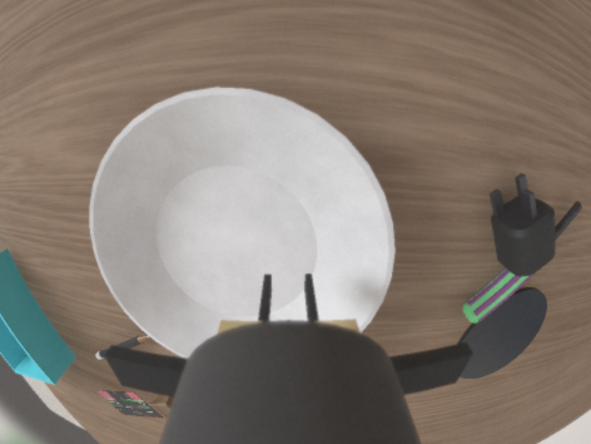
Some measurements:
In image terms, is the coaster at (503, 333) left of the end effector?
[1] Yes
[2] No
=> 2
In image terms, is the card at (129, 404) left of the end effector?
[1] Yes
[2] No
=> 1
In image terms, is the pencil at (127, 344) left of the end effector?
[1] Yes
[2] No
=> 1
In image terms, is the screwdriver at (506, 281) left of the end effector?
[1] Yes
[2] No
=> 2
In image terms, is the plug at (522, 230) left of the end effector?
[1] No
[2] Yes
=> 1
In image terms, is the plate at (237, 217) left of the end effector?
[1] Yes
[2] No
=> 1
